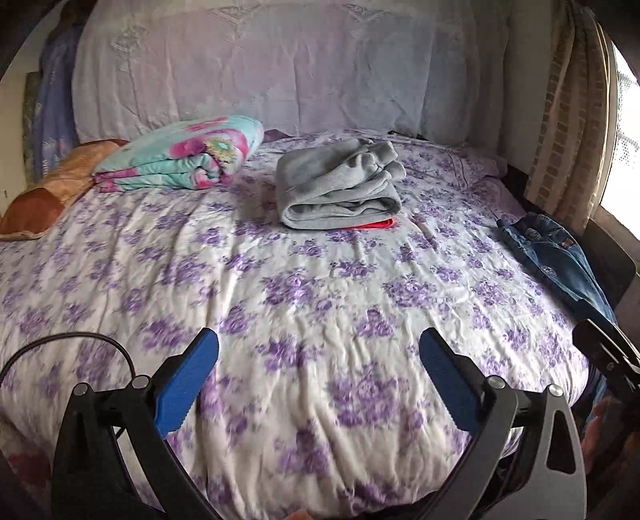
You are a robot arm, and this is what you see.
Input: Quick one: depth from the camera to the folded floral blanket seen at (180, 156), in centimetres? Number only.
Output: 47.0
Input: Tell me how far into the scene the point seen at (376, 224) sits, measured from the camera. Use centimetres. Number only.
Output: 44.4
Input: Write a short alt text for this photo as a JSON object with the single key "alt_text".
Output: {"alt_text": "Two gripper jaws with blue pads in front of a bed with a purple floral sheet and folded fabrics on top"}
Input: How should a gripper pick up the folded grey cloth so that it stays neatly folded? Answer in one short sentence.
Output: Grip all its layers together and lift it slowly while keeping it level.
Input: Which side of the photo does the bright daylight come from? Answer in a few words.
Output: The right side
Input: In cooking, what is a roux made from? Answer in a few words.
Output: Flour and fat
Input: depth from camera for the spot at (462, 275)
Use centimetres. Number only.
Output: 36.3
